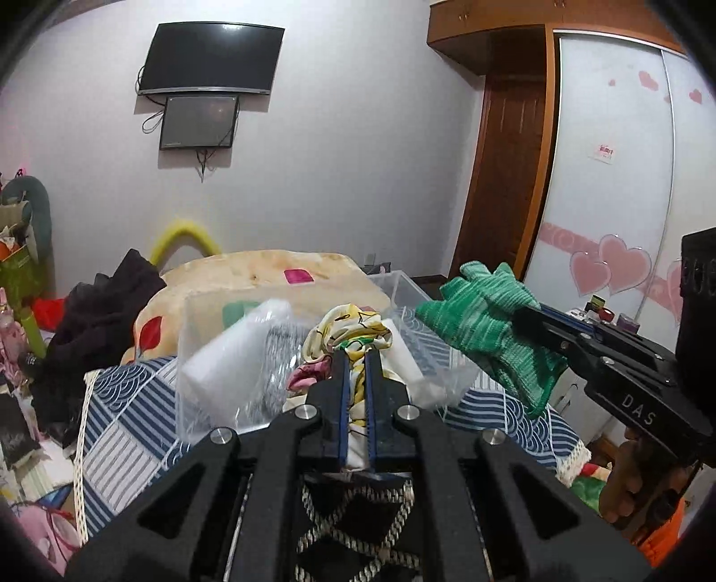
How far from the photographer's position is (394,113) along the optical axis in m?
1.597

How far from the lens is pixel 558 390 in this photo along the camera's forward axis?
29.07 inches

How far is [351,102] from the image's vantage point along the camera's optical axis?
4.666 feet

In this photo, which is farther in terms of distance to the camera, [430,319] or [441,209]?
[441,209]

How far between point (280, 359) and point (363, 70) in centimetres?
185.1

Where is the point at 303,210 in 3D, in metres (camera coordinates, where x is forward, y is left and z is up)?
(1.615, 0.336, 0.487)

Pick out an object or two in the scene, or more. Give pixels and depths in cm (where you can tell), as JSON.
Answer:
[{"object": "clear plastic bin", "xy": [215, 358]}, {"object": "green cloth", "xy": [488, 331], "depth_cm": 14.9}, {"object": "blue striped patchwork cover", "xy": [130, 430]}, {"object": "beige blanket", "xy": [269, 273], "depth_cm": 80.4}, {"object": "yellow floral cloth", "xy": [354, 334], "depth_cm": 13.3}]

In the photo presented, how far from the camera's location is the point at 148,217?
3.687ft

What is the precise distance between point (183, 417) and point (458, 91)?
2.551 metres

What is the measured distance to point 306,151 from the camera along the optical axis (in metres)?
1.446

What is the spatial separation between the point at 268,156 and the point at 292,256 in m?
0.799

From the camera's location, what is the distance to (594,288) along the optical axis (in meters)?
0.916

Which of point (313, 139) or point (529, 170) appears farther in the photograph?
point (529, 170)

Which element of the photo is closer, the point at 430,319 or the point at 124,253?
the point at 430,319

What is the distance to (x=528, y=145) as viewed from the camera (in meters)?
1.563

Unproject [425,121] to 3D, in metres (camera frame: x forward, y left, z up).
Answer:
(1.742, -0.502, 1.254)

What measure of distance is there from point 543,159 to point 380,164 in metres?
1.065

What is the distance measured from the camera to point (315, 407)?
8.1 cm
